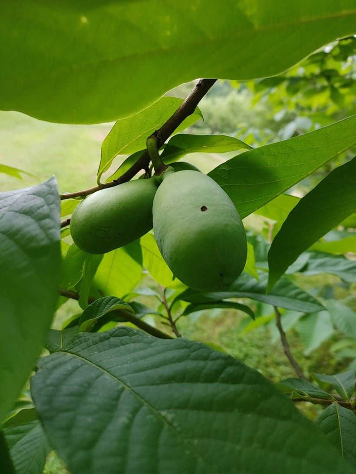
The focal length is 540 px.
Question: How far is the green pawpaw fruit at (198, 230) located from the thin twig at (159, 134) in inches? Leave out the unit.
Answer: 5.5

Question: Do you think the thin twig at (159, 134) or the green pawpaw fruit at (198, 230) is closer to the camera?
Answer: green pawpaw fruit

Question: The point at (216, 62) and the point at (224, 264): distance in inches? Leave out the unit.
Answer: 5.2

